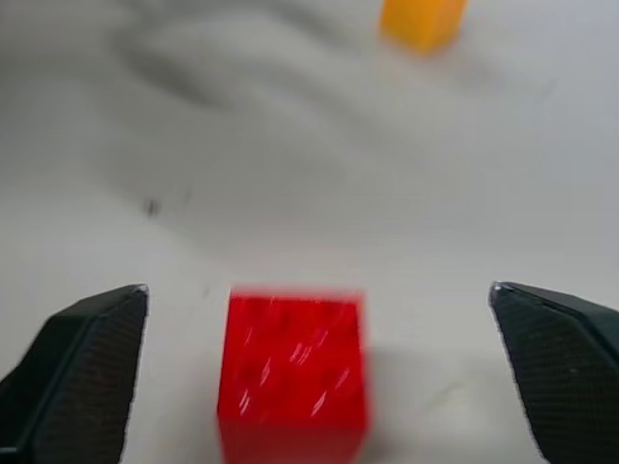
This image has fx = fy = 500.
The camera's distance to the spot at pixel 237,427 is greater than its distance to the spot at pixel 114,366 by 25 mm.
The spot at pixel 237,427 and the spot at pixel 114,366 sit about 36 mm from each other.
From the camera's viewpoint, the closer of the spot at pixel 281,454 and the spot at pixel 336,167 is the spot at pixel 281,454.
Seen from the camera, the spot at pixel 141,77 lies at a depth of 230 mm.
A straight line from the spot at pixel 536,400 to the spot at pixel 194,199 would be 133 mm long.
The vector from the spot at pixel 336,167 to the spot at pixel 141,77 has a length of 104 mm.
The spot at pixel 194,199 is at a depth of 184 mm.
